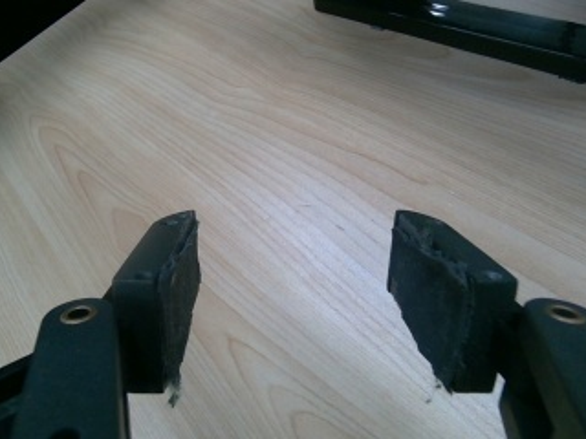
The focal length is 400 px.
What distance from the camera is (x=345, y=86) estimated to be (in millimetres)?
271

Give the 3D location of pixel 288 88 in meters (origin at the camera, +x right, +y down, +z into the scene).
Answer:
(-0.004, -0.093, 0.283)

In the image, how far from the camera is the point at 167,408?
0.601ft

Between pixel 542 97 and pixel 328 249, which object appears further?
pixel 542 97

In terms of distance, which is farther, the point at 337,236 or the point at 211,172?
the point at 211,172

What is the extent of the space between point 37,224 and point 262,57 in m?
0.210

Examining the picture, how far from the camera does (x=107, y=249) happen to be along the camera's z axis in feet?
0.798

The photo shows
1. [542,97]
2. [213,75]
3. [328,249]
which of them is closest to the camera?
[328,249]

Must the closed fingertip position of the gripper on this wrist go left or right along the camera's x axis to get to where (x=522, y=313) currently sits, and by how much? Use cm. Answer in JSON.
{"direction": "right", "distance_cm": 3.9}

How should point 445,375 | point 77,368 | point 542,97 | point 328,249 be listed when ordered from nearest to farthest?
point 77,368
point 445,375
point 328,249
point 542,97

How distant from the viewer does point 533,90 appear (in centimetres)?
23.3

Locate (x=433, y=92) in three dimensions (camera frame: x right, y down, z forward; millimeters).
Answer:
(85, -78, 250)

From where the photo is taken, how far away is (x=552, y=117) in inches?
8.70

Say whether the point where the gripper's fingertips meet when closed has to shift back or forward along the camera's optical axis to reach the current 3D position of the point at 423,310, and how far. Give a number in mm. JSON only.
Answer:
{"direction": "back", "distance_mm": 26}

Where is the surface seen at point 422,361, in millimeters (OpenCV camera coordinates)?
(54, 60, 171)

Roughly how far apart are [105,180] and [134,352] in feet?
0.794

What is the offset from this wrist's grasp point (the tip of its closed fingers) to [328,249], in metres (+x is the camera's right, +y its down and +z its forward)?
(0.018, 0.009, 0.096)

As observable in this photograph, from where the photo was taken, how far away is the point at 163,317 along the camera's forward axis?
69 mm

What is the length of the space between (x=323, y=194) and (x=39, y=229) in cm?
20.1

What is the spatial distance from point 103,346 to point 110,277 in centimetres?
19.2

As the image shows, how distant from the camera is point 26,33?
1.687ft

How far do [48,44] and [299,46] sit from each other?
0.999ft

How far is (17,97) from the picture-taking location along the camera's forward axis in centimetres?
37.5

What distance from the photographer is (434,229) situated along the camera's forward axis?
9.1cm

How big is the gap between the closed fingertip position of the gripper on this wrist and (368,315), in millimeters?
90

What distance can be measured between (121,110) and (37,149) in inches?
3.16

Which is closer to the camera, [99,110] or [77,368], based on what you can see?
[77,368]
